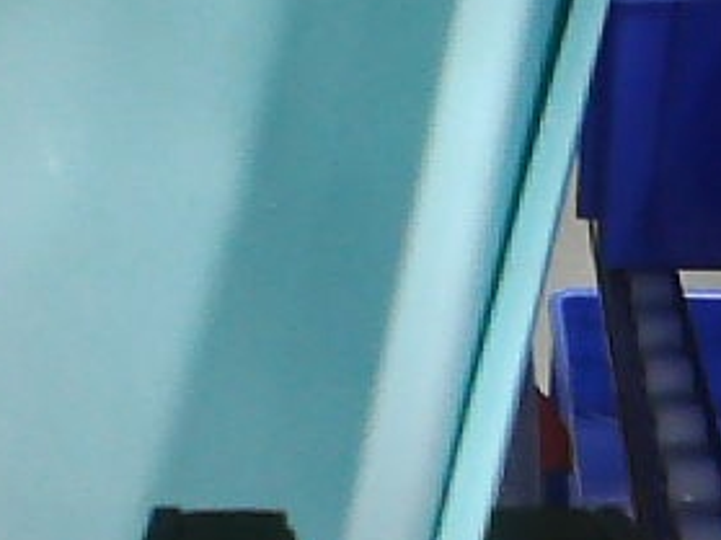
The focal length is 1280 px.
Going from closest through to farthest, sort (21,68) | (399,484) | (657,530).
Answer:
1. (399,484)
2. (21,68)
3. (657,530)

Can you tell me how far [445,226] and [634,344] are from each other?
503 mm

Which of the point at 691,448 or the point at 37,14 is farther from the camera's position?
the point at 691,448

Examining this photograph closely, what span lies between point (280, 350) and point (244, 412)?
14 millimetres

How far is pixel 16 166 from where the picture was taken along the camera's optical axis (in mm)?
237

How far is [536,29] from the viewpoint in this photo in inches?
7.50

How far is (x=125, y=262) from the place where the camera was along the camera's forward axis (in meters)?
0.245

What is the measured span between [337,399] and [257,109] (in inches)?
2.29

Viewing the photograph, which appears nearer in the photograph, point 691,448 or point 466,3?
point 466,3

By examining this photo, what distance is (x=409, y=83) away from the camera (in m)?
0.243

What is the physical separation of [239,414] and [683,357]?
0.452 meters

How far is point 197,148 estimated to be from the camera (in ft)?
0.813

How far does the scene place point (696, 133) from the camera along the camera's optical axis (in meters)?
0.627

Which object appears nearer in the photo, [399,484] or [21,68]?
[399,484]

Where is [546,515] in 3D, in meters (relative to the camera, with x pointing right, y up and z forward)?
(0.017, -0.022, 0.115)

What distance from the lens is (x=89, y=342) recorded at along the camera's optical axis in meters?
0.243

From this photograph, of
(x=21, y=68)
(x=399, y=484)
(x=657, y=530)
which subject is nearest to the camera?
(x=399, y=484)

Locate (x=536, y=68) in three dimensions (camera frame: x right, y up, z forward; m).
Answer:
(0.026, 0.030, 0.190)

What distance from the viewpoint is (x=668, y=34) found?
1.951ft

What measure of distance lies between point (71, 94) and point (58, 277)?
1.35 inches

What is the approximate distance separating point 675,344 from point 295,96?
17.90 inches

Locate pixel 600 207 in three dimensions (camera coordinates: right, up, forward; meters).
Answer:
(0.127, 0.033, 0.675)

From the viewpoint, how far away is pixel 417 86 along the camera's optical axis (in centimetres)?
24.3
